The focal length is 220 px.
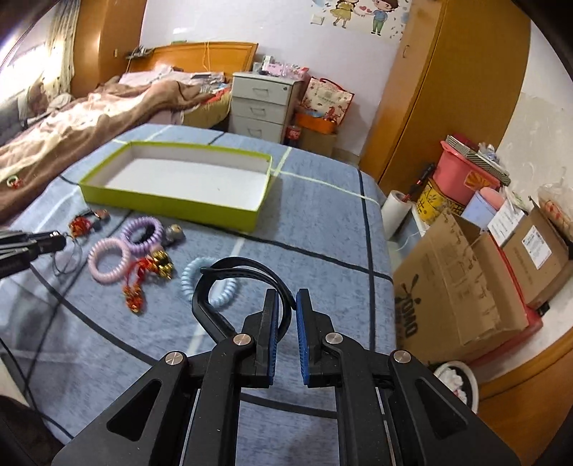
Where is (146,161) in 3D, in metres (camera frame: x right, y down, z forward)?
(-0.250, -0.144, 0.322)

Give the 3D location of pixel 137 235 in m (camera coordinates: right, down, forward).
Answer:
(-0.170, -0.006, 0.213)

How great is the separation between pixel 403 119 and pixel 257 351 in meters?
1.105

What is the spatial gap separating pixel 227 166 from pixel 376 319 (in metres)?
0.313

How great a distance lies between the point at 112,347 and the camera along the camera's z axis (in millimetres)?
127

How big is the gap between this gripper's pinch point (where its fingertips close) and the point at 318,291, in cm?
9.5

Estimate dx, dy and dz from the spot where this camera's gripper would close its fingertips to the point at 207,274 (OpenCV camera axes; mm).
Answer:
(-51, -15, 4)

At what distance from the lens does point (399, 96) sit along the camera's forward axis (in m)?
0.902

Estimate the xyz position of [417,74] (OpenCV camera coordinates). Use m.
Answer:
(0.609, -0.764, 0.657)

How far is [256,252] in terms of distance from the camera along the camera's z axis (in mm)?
237

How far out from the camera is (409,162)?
916mm

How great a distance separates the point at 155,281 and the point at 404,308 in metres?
0.731

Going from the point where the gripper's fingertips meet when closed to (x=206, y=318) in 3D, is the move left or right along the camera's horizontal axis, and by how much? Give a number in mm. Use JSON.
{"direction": "left", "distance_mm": 47}

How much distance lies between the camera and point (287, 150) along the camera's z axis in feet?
1.428

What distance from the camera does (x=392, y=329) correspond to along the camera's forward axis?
0.201 m

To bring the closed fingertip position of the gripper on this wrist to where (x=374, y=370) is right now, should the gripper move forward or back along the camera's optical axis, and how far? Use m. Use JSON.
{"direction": "back", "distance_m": 0.068}

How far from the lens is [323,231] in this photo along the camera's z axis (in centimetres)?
28.2

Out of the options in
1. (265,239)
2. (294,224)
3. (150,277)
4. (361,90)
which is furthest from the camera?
(361,90)

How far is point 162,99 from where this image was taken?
27.99 inches

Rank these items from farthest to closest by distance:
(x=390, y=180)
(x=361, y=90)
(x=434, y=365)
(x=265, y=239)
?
(x=361, y=90) > (x=390, y=180) > (x=434, y=365) > (x=265, y=239)

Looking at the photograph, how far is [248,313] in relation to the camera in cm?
18.8

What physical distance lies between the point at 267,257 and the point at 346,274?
0.090 meters

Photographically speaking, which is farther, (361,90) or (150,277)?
(361,90)

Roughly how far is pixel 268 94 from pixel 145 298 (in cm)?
136.9

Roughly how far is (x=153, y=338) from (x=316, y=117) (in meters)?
1.643

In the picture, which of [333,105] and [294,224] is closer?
[294,224]

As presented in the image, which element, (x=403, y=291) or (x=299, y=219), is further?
(x=403, y=291)
